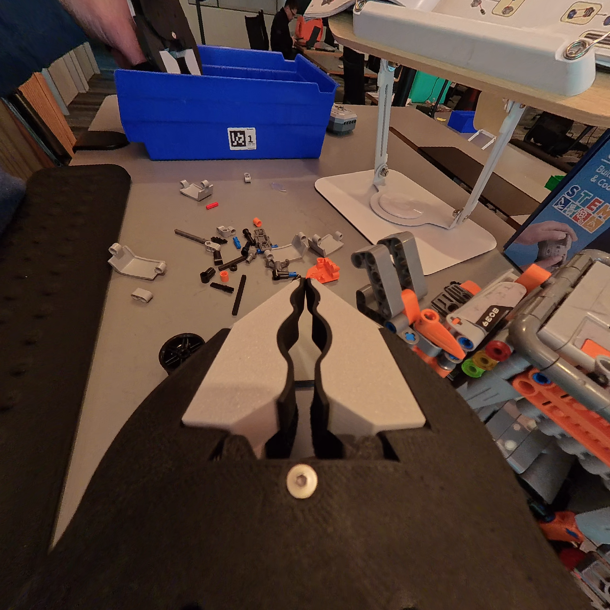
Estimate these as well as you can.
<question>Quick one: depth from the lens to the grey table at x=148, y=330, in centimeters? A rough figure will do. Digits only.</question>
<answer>21</answer>
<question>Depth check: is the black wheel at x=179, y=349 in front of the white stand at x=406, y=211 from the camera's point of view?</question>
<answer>Yep</answer>
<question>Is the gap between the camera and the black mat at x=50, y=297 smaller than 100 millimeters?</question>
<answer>Nope</answer>
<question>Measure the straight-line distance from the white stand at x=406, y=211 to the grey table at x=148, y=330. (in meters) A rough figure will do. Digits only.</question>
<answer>0.33</answer>
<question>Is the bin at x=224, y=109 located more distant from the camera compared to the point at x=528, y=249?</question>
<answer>Yep</answer>
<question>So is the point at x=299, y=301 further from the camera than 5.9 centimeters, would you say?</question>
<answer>Yep</answer>
